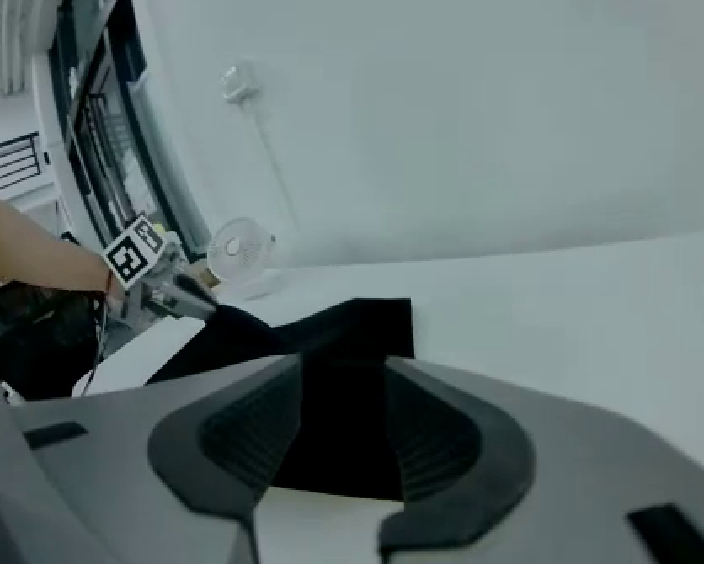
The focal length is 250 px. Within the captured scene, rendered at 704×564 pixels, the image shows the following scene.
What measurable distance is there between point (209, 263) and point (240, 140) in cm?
34.0

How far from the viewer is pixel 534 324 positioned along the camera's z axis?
0.23 meters

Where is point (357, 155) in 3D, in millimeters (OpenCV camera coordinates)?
(13, -258, 480)

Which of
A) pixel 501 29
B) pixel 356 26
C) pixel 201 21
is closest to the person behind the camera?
pixel 501 29

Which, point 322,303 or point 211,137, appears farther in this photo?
point 211,137

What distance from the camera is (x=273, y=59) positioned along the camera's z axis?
0.42 metres

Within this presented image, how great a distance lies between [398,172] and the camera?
466 millimetres

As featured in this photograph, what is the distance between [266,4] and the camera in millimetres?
341

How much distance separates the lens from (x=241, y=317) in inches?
14.59

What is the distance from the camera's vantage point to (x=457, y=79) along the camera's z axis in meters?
0.33

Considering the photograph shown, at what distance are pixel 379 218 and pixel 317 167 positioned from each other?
18.4cm

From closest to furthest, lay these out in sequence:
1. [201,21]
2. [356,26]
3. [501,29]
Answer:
[501,29], [356,26], [201,21]

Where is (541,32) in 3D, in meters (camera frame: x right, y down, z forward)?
(0.311, -0.376, 0.228)

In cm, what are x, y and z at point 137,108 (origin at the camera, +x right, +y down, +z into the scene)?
(-149.9, -112.7, 116.5)

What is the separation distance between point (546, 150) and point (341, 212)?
1.431 ft

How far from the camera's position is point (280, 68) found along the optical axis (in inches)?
16.79

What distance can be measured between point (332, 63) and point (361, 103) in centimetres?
10.6

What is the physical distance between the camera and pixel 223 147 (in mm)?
610

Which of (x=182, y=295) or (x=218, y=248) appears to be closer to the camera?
(x=182, y=295)

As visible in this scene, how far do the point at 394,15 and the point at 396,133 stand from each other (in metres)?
0.22

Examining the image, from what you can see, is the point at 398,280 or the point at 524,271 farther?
the point at 398,280

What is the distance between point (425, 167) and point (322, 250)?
336mm

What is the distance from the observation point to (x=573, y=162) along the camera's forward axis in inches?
12.78
